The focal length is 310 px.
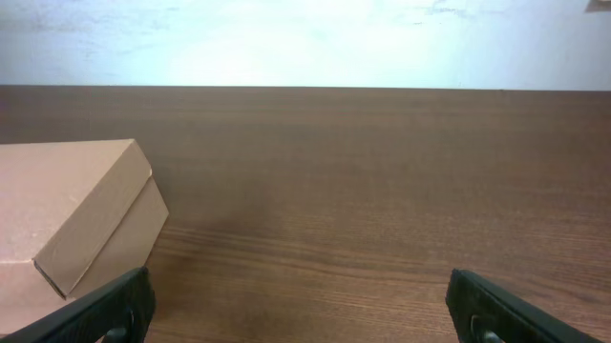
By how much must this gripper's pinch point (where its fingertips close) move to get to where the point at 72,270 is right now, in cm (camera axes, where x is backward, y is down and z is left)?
(-11.5, 3.4, 15.8)

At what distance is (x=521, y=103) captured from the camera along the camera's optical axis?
521mm

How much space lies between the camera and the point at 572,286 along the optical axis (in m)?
0.26

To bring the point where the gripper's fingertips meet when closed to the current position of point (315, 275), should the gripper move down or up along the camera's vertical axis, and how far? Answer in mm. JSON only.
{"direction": "down", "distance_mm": 60}

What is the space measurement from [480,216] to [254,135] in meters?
0.32

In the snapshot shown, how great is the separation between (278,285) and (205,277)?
0.07 meters

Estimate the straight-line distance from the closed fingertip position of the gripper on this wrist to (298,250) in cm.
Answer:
21.1

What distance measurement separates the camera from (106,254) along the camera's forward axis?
24.5 cm

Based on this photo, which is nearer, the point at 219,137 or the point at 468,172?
the point at 468,172

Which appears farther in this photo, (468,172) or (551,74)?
(551,74)

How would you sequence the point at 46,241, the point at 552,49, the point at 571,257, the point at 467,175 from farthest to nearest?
1. the point at 552,49
2. the point at 467,175
3. the point at 571,257
4. the point at 46,241

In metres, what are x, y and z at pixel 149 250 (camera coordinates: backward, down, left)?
(-0.308, 0.080, 0.153)

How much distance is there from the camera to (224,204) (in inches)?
14.11

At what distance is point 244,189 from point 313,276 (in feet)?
0.49

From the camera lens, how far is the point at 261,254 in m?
0.30

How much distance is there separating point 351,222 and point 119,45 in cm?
60.1

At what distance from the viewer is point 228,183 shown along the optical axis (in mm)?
389

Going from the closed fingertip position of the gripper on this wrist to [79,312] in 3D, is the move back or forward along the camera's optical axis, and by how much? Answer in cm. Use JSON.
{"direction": "back", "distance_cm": 3.0}

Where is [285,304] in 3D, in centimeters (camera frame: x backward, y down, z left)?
(-25.7, 11.2, 1.4)

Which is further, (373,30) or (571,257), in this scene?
(373,30)

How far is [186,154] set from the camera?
1.463 ft

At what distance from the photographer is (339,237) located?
31.1 centimetres

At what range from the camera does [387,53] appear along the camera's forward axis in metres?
0.56

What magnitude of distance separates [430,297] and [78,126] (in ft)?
1.96

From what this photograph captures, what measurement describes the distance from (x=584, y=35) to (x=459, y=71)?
185mm

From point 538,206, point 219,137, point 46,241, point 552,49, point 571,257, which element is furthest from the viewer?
point 552,49

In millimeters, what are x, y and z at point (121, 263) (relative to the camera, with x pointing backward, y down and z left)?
(-264, 80, 156)
